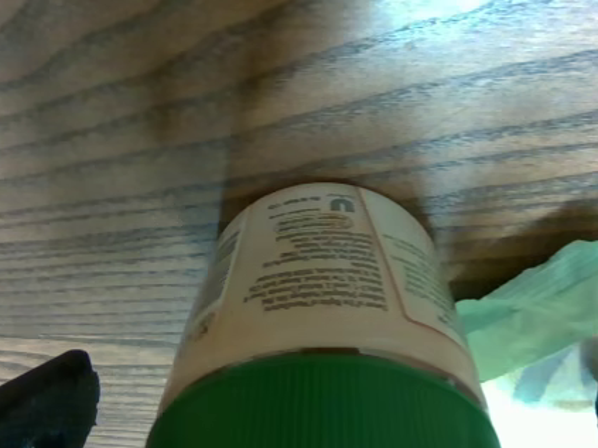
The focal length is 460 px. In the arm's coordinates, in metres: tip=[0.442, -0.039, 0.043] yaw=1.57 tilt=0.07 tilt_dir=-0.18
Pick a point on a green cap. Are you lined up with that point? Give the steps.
Green cap: at (300, 410)
Going straight down, the gripper lands at: (322, 247)
Offset right in the picture: about -0.002 m
Offset up in the picture: about 0.021 m, ignoring height (the point only appears below the landing spot because of the viewpoint)
Picture right, in the arm's axes = (cos(yaw), sin(yaw)) = (cos(1.57), sin(1.57)) = (0.001, 1.000)
Picture up, in the arm's axes = (-sin(yaw), cos(yaw)) = (-1.000, 0.001)
Move = offset right * picture right + offset up * picture up = -0.002 * (0.001, 1.000) + 0.021 * (-1.000, 0.001) = (-0.021, -0.002) m
New position = tip + move = (0.442, -0.039) + (-0.021, -0.002) = (0.421, -0.041) m
Length of the move = sqrt((-0.021)^2 + (-0.002)^2) = 0.021 m
Lined up (within 0.02 m)? 0.021 >= 0.02, so no
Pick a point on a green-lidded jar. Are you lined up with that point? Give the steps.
Green-lidded jar: at (325, 379)
Going straight down, the gripper lands at: (322, 247)
Offset right in the picture: about 0.002 m
Offset up in the picture: about 0.022 m, ignoring height (the point only appears below the landing spot because of the viewpoint)
Picture right, in the arm's axes = (cos(yaw), sin(yaw)) = (cos(1.57), sin(1.57)) = (0.001, 1.000)
Picture up, in the arm's axes = (-sin(yaw), cos(yaw)) = (-1.000, 0.001)
Move = offset right * picture right + offset up * picture up = 0.002 * (0.001, 1.000) + 0.022 * (-1.000, 0.001) = (-0.022, 0.002) m
New position = tip + move = (0.442, -0.039) + (-0.022, 0.002) = (0.420, -0.037) m
Length of the move = sqrt((-0.022)^2 + 0.002^2) = 0.022 m
Lined up (within 0.02 m)? 0.022 >= 0.02, so no
